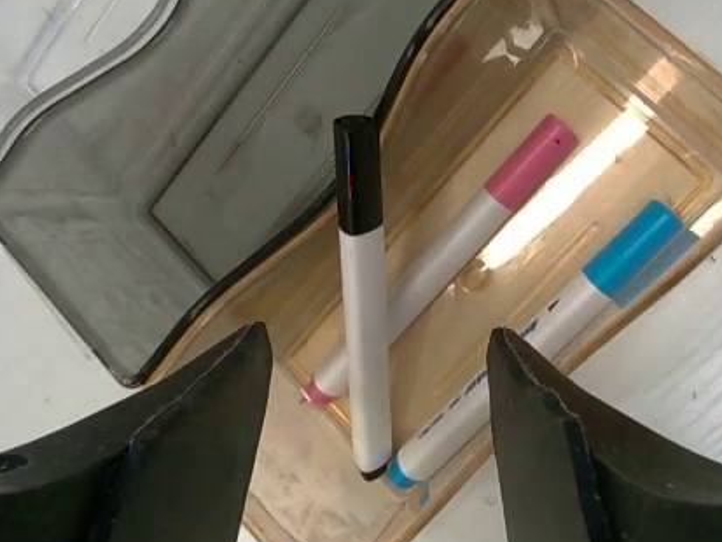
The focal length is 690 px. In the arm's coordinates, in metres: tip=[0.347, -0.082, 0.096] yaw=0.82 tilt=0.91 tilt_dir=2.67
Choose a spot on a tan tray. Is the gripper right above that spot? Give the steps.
Tan tray: at (539, 41)
Where the gripper would land: (468, 314)
Offset right in the image ≈ 0.023 m
Offset up in the image ≈ 0.086 m
Image right, in the arm's axes = (cos(yaw), sin(yaw)) = (cos(0.82), sin(0.82)) = (0.682, 0.731)
Image up, in the arm's axes = (-sin(yaw), cos(yaw)) = (-0.731, 0.682)
Move = offset right × image right + offset up × image up = 0.023 × (0.682, 0.731) + 0.086 × (-0.731, 0.682) = (-0.047, 0.075) m
New position = tip + move = (0.347, -0.082) + (-0.047, 0.075) = (0.300, -0.007) m
Length of the move = √((-0.047)² + 0.075²) = 0.089 m
Lined up (within 0.02 m)? 0.089 ≥ 0.02, so no
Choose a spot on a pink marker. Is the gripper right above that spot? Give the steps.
Pink marker: at (551, 140)
Where the gripper would land: (468, 314)
Offset right in the image ≈ 0.028 m
Offset up in the image ≈ 0.054 m
Image right, in the arm's axes = (cos(yaw), sin(yaw)) = (cos(0.82), sin(0.82)) = (0.682, 0.731)
Image up, in the arm's axes = (-sin(yaw), cos(yaw)) = (-0.731, 0.682)
Move = offset right × image right + offset up × image up = 0.028 × (0.682, 0.731) + 0.054 × (-0.731, 0.682) = (-0.020, 0.057) m
New position = tip + move = (0.347, -0.082) + (-0.020, 0.057) = (0.327, -0.025) m
Length of the move = √((-0.020)² + 0.057²) = 0.060 m
Lined up (within 0.02 m)? 0.060 ≥ 0.02, so no
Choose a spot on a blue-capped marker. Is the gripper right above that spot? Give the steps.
Blue-capped marker: at (602, 280)
Where the gripper would land: (468, 314)
Offset right in the image ≈ 0.043 m
Offset up in the image ≈ 0.013 m
Image right, in the arm's axes = (cos(yaw), sin(yaw)) = (cos(0.82), sin(0.82)) = (0.682, 0.731)
Image up, in the arm's axes = (-sin(yaw), cos(yaw)) = (-0.731, 0.682)
Move = offset right × image right + offset up × image up = 0.043 × (0.682, 0.731) + 0.013 × (-0.731, 0.682) = (0.020, 0.040) m
New position = tip + move = (0.347, -0.082) + (0.020, 0.040) = (0.367, -0.042) m
Length of the move = √(0.020² + 0.040²) = 0.045 m
Lined up (within 0.02 m)? 0.045 ≥ 0.02, so no
